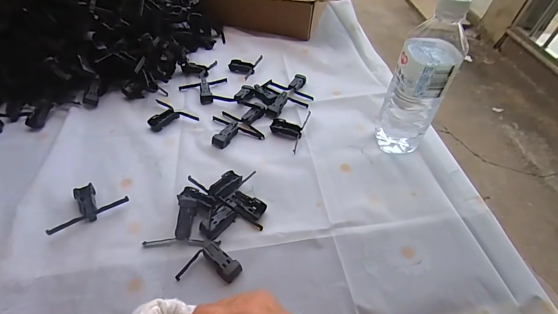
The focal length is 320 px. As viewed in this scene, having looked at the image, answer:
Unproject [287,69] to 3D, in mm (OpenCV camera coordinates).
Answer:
(16, -166, 598)

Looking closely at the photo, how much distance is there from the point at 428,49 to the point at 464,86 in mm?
1469

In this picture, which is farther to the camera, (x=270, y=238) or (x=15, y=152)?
(x=15, y=152)

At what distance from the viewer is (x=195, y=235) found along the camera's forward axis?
359 millimetres

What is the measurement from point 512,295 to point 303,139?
0.981ft

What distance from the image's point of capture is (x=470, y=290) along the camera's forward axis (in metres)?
0.320

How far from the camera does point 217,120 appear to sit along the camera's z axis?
488 millimetres

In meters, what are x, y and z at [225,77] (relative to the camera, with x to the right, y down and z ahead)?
(-0.096, -0.144, 0.568)

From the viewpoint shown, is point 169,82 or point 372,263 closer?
point 372,263

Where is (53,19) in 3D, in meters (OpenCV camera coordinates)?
(-0.363, -0.221, 0.508)

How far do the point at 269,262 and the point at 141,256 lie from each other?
0.450 feet

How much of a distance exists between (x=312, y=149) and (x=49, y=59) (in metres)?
0.422

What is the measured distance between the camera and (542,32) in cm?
173.4

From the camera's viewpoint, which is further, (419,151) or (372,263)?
(419,151)

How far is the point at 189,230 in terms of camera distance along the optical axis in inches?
13.98

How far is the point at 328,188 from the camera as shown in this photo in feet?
1.343

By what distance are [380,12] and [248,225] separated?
2.128m

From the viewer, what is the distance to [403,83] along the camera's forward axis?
1.271 feet

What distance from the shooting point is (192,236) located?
1.172ft

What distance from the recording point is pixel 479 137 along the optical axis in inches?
51.56

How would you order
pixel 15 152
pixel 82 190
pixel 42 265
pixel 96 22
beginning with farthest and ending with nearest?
pixel 96 22, pixel 15 152, pixel 82 190, pixel 42 265

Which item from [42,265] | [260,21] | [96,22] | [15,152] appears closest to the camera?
[42,265]

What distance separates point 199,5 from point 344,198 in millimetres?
509
